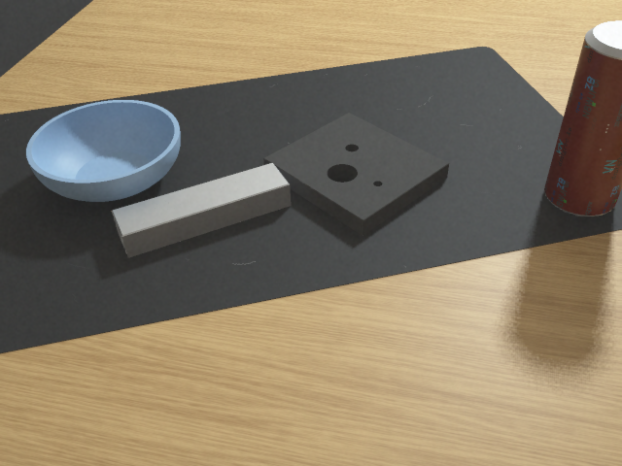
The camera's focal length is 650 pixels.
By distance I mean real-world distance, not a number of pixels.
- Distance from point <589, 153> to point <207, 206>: 27.3 centimetres
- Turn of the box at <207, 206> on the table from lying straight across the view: 26°
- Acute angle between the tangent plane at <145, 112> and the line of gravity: 7°
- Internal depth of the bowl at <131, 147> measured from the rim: 3.5 centimetres
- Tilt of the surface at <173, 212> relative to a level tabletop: 0°
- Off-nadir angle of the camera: 49°
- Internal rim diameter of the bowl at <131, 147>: 11.1 centimetres
